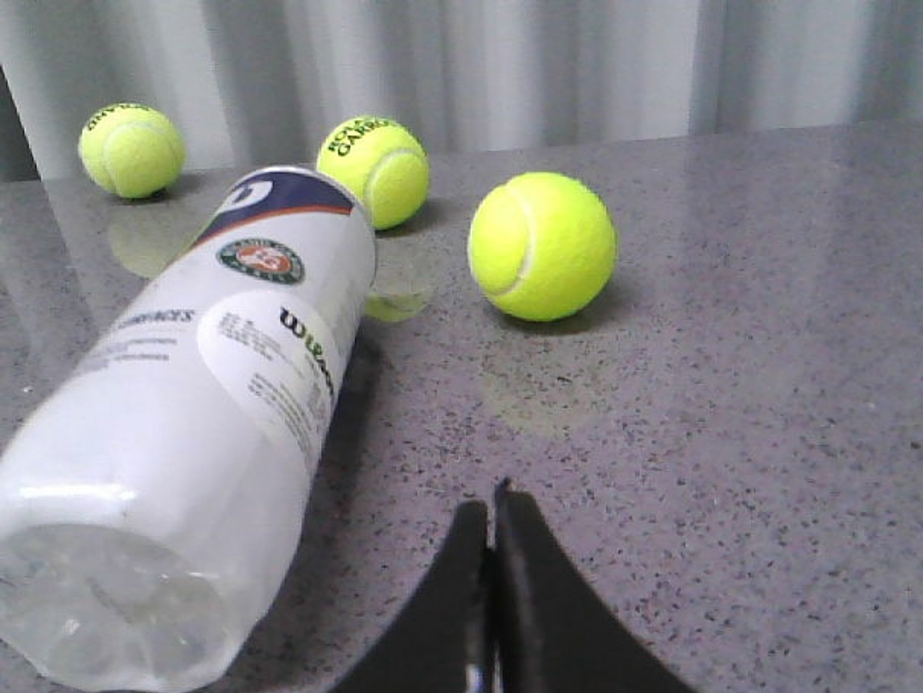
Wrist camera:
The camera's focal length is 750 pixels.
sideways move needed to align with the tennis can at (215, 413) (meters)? Roughly 0.069 m to the left for the tennis can at (215, 413).
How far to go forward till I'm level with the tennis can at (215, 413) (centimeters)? 6.8 cm in the pointing direction.
